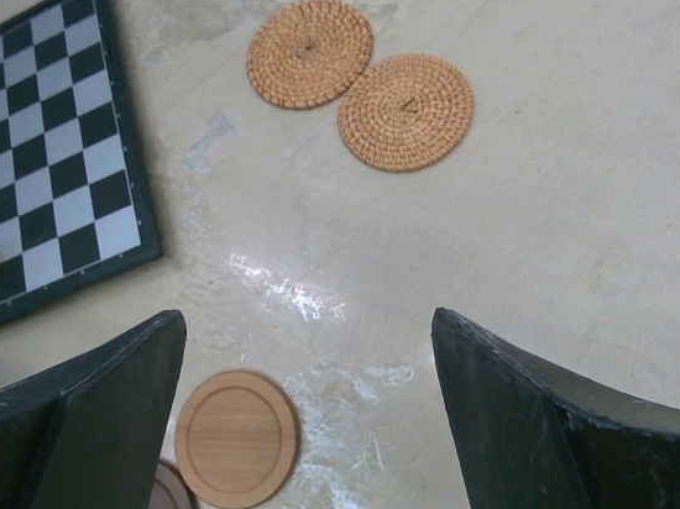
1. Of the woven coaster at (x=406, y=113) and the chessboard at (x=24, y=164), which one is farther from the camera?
The chessboard is more distant.
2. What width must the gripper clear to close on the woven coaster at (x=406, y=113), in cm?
Around 10 cm, I'd say.
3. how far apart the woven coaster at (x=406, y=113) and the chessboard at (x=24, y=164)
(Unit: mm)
The distance is about 333 mm.
